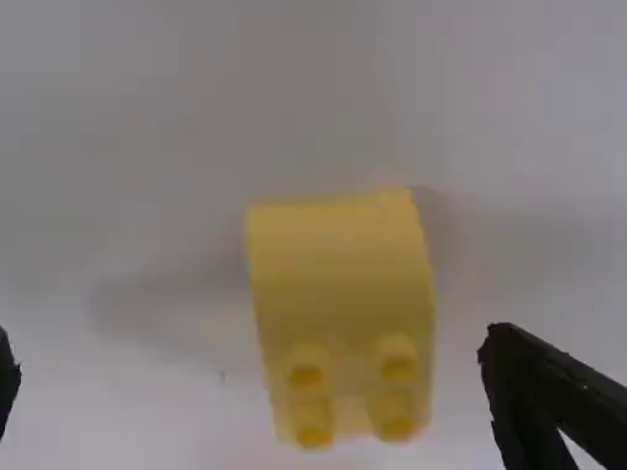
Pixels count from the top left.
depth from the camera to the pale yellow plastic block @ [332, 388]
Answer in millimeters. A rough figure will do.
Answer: 86 mm
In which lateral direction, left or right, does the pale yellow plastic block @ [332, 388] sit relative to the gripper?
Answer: right
